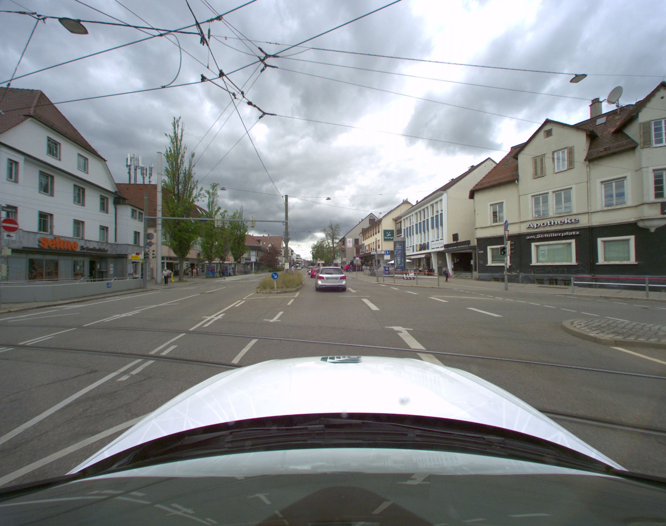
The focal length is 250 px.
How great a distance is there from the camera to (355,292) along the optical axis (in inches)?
524

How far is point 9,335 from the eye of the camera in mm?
5827

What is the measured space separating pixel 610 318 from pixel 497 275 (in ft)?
59.3

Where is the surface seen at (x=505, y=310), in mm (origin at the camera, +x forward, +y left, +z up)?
(7919, -5334, -1541)

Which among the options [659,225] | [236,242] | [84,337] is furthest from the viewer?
[236,242]

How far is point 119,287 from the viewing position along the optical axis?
17.5 m

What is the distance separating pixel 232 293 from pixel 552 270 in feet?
75.4

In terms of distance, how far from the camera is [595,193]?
17299 mm

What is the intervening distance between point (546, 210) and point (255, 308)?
2599cm

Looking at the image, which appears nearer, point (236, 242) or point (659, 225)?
point (659, 225)

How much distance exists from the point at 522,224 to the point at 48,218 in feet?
124

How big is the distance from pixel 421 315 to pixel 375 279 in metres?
19.4

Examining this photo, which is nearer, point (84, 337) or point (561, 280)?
point (84, 337)

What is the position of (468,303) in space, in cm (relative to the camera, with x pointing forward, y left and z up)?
(914, -481, -154)

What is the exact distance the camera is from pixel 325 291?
1419cm

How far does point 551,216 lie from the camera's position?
63.0 ft

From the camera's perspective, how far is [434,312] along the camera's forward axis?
7464 millimetres

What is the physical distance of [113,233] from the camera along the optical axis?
26.2 metres

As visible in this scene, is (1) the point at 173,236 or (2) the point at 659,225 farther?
(1) the point at 173,236

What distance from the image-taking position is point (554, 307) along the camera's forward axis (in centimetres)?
842

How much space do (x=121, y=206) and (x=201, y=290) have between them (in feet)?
63.5

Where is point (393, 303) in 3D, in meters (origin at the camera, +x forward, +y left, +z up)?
(9.28, -2.07, -1.56)

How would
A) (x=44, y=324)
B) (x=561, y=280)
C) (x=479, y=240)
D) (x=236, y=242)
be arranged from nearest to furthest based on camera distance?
(x=44, y=324), (x=561, y=280), (x=479, y=240), (x=236, y=242)
